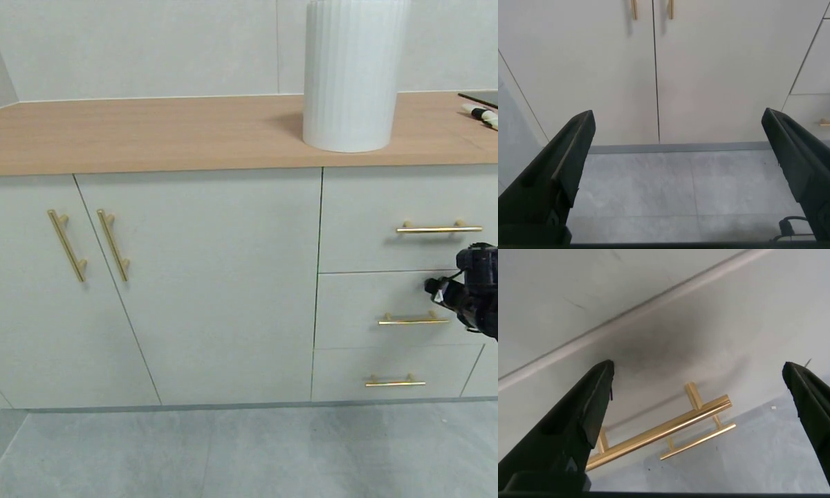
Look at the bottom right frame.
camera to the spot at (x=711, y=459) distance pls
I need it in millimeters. 616 millimeters
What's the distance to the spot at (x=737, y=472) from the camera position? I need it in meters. 0.580 meters
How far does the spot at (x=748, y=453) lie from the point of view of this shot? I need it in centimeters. 58.3 centimeters
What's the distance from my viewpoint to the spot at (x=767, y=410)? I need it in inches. 23.5 inches
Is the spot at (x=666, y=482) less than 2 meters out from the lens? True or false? True
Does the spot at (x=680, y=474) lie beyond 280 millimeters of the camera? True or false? True
